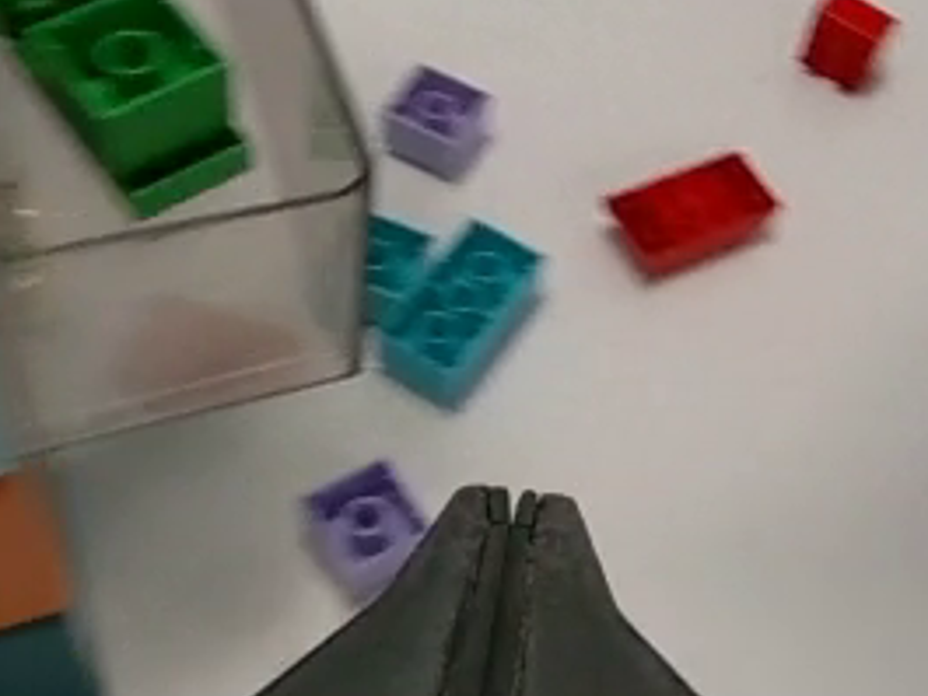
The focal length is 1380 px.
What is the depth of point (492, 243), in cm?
50.7
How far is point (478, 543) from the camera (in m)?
0.127
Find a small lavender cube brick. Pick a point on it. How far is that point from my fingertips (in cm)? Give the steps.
Where the fingertips would meet: pixel (515, 524), depth ≈ 14.9 cm
Small lavender cube brick: pixel (439, 113), depth ≈ 53.8 cm
Ahead = object depth − fingertip depth = 53.8 − 14.9 = 38.9 cm
Right of the fingertips ≈ -4.4 cm
Down from the fingertips ≈ -11.7 cm
Total distance = √(ahead² + right² + down²) = √(38.9² + (-4.4)² + (-11.7)²) = 40.9 cm
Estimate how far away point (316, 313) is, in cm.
28.1
